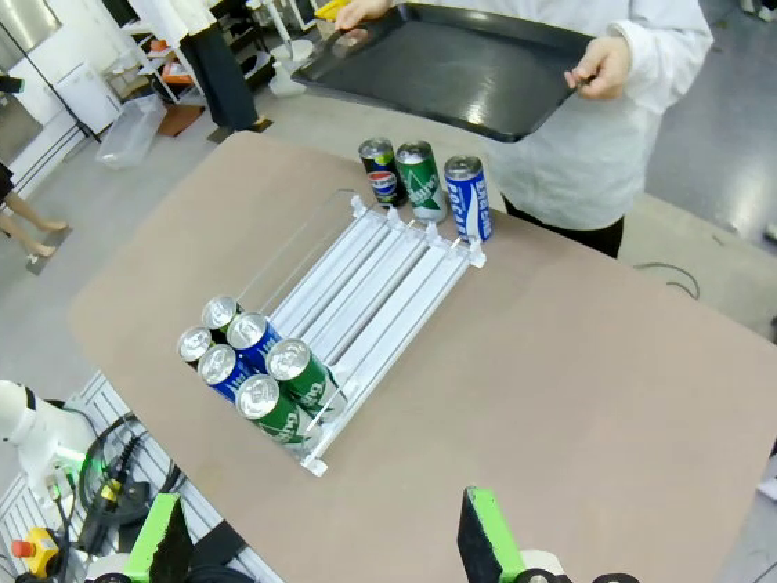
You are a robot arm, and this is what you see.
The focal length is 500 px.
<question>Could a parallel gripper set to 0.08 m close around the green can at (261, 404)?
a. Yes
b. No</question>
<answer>a</answer>
